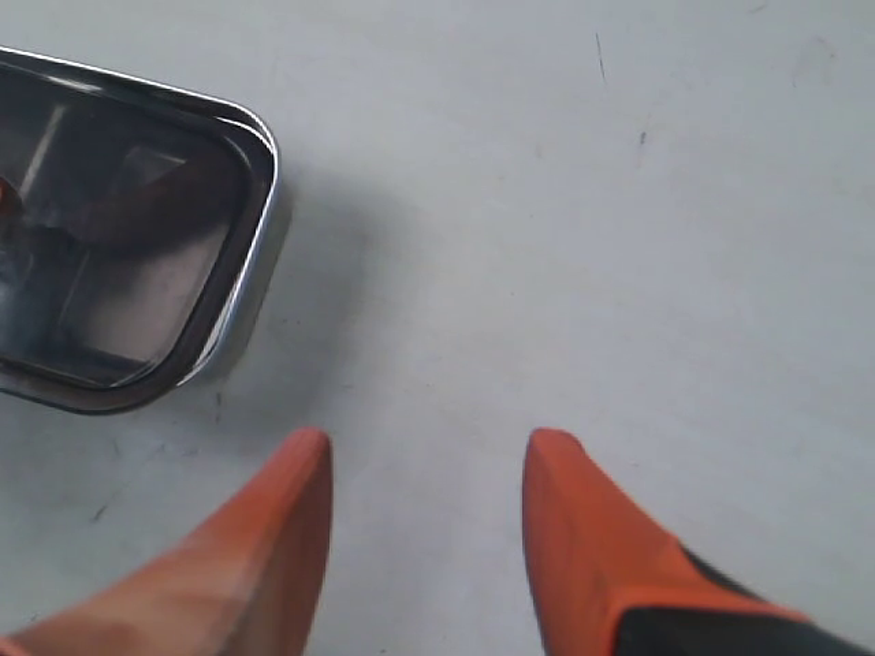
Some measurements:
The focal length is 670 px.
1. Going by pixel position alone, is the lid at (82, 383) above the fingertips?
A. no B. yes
B
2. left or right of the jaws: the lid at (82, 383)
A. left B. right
A
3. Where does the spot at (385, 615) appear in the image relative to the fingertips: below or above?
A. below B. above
A
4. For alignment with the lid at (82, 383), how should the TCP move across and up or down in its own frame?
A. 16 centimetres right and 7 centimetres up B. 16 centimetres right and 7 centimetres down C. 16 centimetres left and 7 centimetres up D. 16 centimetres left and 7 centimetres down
D
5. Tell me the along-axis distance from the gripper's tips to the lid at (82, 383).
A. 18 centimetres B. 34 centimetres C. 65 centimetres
A
